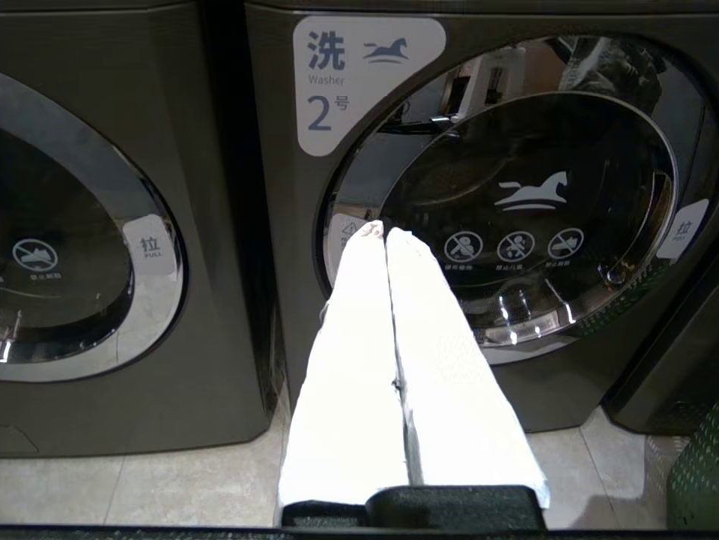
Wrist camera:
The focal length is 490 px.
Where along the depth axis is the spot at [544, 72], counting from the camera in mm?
Depth: 529 millimetres.

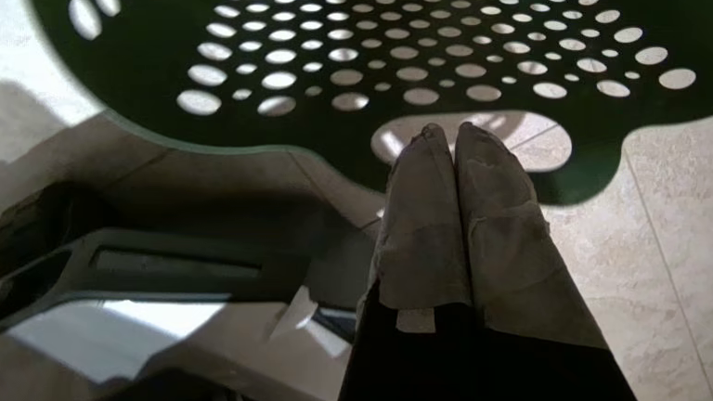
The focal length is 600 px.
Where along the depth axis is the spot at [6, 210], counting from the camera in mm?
Depth: 653 millimetres.

